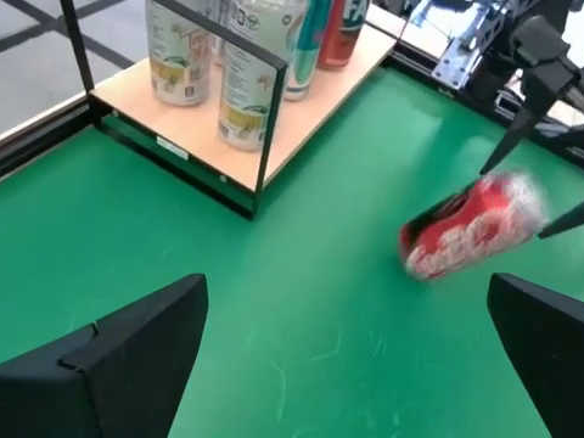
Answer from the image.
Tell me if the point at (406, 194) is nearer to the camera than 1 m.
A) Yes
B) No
A
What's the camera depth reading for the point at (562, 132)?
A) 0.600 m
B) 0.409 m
A
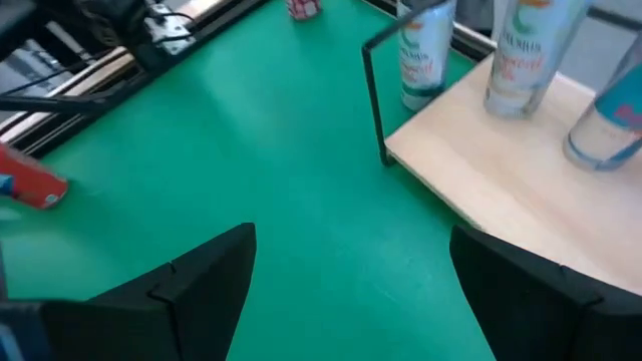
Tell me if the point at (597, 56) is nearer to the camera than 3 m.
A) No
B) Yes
B
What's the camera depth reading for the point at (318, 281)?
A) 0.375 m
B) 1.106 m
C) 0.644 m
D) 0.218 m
A
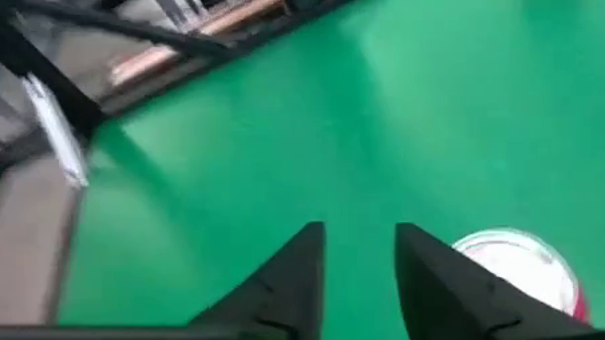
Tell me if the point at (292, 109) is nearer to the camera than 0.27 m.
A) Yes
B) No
B
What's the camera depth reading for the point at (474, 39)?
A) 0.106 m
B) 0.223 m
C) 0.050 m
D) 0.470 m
D
